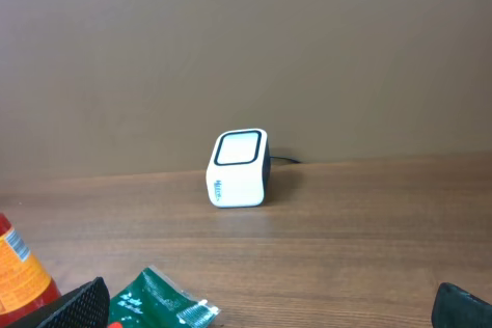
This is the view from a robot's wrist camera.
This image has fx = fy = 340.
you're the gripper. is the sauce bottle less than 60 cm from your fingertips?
yep

